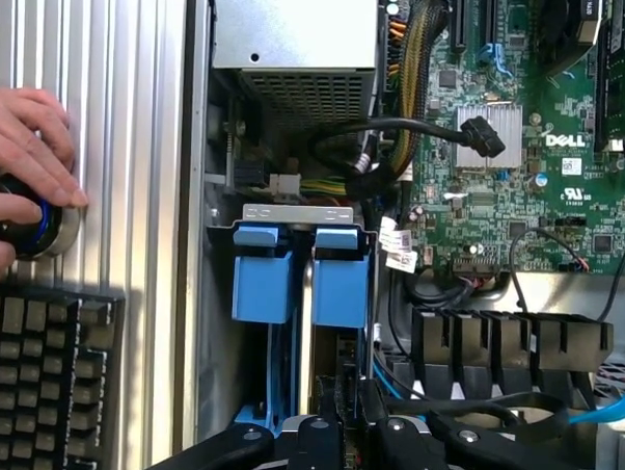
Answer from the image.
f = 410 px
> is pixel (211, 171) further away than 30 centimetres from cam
no
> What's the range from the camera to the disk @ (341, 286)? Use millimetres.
162 millimetres
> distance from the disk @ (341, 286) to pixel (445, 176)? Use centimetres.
16.8 centimetres
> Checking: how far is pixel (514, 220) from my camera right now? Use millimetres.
288 millimetres
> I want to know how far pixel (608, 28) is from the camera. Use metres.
0.273 metres
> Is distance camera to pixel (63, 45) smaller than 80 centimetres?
yes
